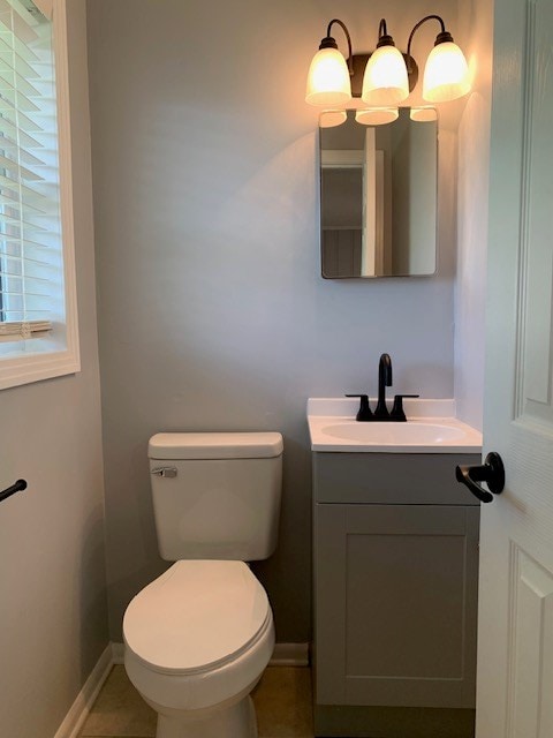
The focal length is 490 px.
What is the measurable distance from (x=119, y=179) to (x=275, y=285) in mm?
660

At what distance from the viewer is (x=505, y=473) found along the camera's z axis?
0.79m

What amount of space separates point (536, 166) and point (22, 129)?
1.30 m

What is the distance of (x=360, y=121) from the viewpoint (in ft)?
5.50

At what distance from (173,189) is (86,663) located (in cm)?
161

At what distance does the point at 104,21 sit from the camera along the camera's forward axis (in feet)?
5.50

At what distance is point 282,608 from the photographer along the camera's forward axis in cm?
181

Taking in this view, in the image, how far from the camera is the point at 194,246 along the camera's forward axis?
1.73 metres

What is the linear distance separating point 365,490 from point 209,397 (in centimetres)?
69

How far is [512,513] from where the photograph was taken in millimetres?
774

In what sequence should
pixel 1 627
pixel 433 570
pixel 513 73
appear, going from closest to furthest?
pixel 513 73
pixel 1 627
pixel 433 570

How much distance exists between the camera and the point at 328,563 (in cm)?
135

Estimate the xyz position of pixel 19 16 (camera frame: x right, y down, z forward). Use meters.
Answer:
(-0.68, -0.92, 1.29)

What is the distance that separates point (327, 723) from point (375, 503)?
67 centimetres

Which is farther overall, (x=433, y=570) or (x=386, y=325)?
(x=386, y=325)

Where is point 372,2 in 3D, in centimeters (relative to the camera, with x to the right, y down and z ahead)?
(32, -123, 166)

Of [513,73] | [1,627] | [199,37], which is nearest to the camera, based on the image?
[513,73]

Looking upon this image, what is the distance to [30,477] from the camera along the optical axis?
1273 millimetres

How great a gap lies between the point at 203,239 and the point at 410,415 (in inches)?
37.7

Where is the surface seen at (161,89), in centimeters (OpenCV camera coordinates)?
(-40, -96, 170)

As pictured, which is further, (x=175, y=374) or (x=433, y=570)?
(x=175, y=374)

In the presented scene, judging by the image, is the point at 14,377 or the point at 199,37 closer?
the point at 14,377

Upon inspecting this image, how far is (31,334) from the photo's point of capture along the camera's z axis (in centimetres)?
136
